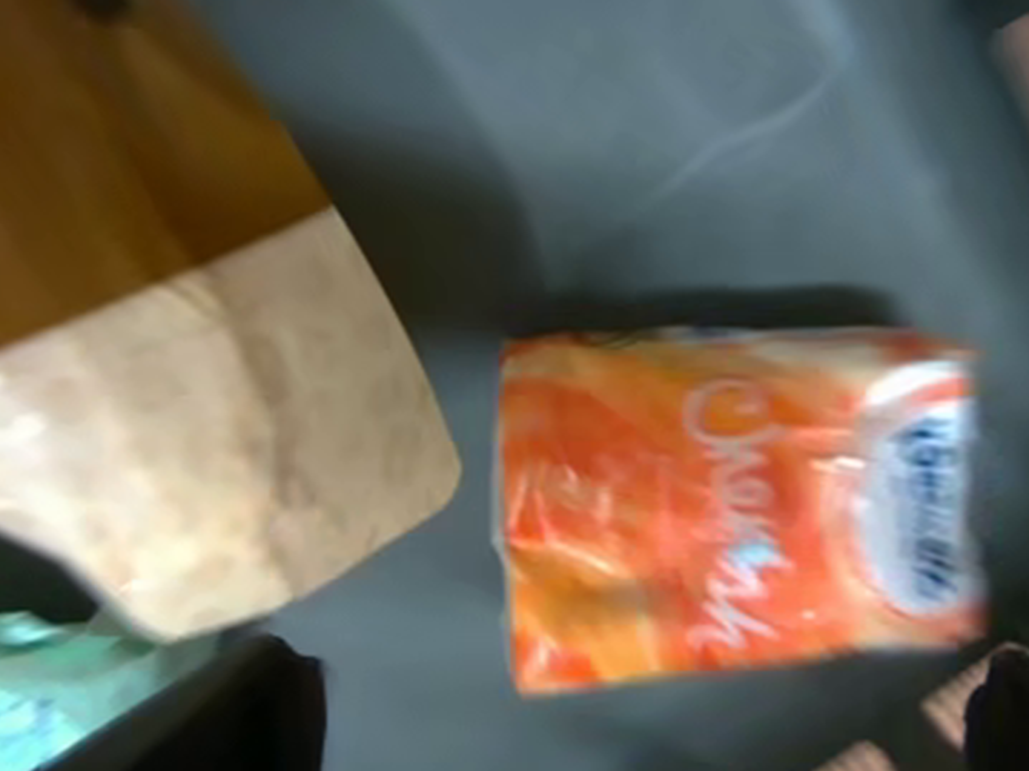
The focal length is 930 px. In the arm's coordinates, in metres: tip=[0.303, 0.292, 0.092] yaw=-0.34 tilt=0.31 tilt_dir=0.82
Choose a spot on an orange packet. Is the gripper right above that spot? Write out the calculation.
Orange packet: at (735, 462)
Where the gripper would land: (596, 544)
Offset right in the picture ≈ 0.020 m
Offset up in the picture ≈ 0.012 m
Picture right, in the arm's axes = (cos(yaw), sin(yaw)) = (cos(-0.34), sin(-0.34)) = (0.943, -0.333)
Picture up, in the arm's axes = (-sin(yaw), cos(yaw)) = (0.333, 0.943)
Move = offset right × picture right + offset up × picture up = 0.020 × (0.943, -0.333) + 0.012 × (0.333, 0.943) = (0.023, 0.005) m
Goal = tip + move = (0.303, 0.292) + (0.023, 0.005) = (0.326, 0.297) m
Distance to move = √(0.023² + 0.005²) = 0.024 m
Lined up (within 0.02 m)? 0.024 ≥ 0.02, so no
